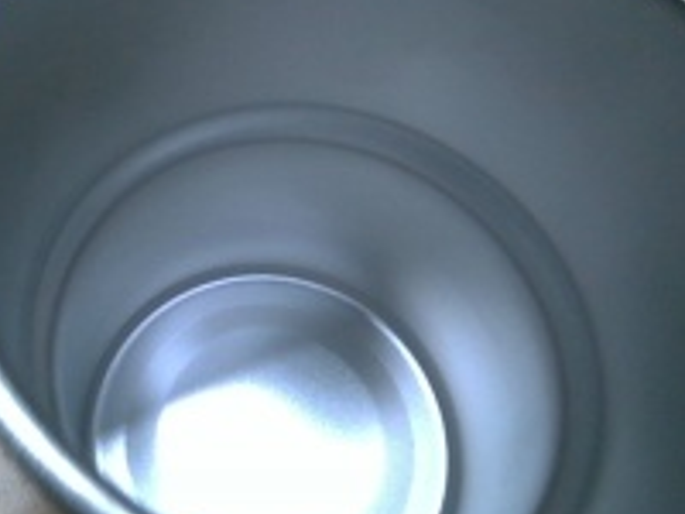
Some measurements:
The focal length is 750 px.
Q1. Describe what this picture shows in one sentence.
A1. A blurry close-up looks down into a grey, metallic-looking round container with a bright reflection at the bottom.

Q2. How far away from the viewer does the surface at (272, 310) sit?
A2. ~5.1 in

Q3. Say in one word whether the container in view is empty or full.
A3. Empty

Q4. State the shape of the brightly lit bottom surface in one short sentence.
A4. It is round.

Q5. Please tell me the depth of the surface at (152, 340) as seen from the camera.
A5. ~4.8 in

